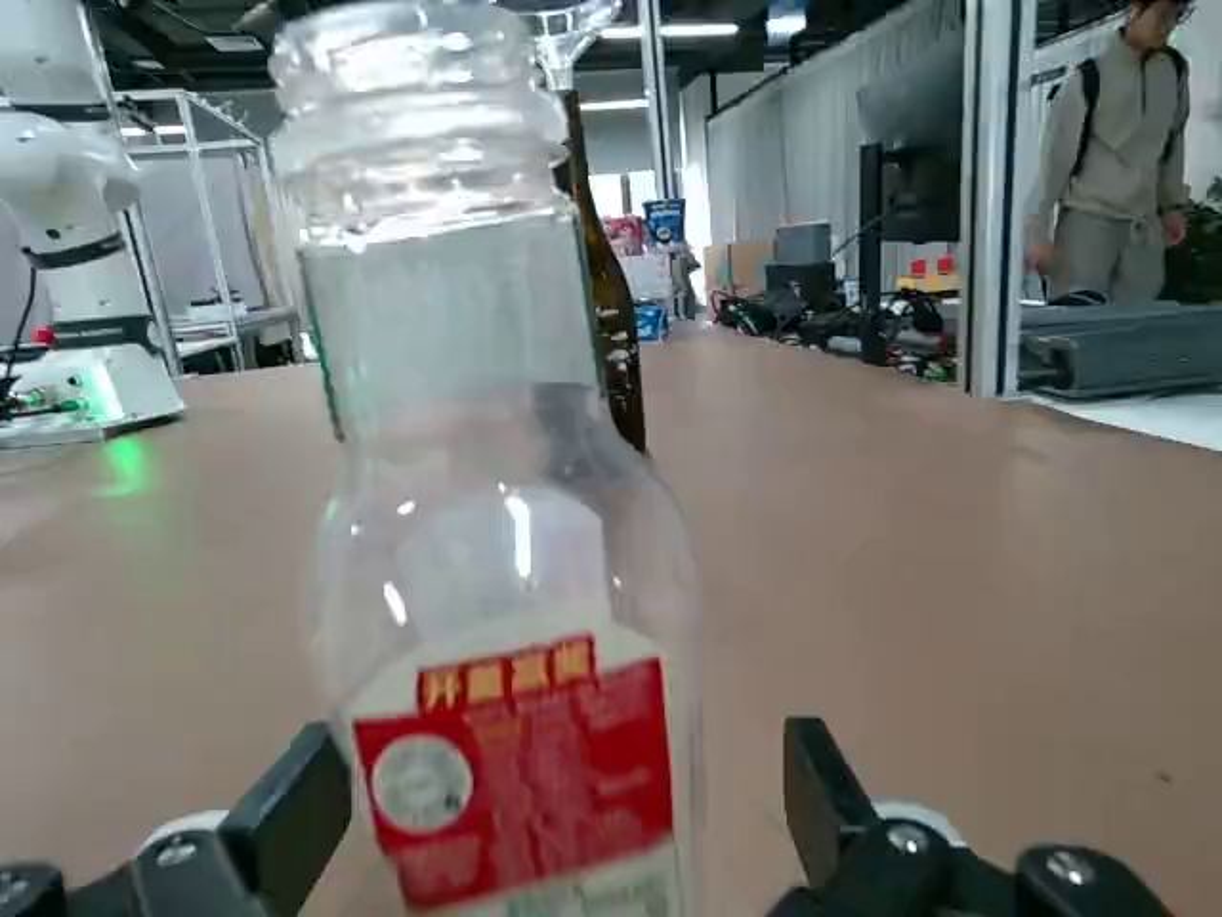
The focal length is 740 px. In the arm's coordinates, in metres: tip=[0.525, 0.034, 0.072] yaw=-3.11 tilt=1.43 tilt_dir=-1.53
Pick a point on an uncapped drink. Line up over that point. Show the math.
Uncapped drink: pixel (489, 574)
Where the gripper would land: below the image
Error right in the image ≈ -0.003 m
Error up in the image ≈ -0.043 m, ignoring height (the point only appears above the landing spot because of the viewpoint)
Image right, in the arm's axes = (cos(yaw), sin(yaw)) = (cos(-3.11), sin(-3.11)) = (-1.000, -0.032)
Image up, in the arm's axes = (-sin(yaw), cos(yaw)) = (0.032, -1.000)
Move = error right × image right + error up × image up = -0.003 × (-1.000, -0.032) + (-0.043) × (0.032, -1.000) = (0.002, 0.043) m
Goal = tip + move = (0.525, 0.034) + (0.002, 0.043) = (0.527, 0.077) m
Distance to move = √(0.002² + 0.043²) = 0.043 m
Already lined up (within 0.02 m)? 0.043 ≥ 0.02, so no
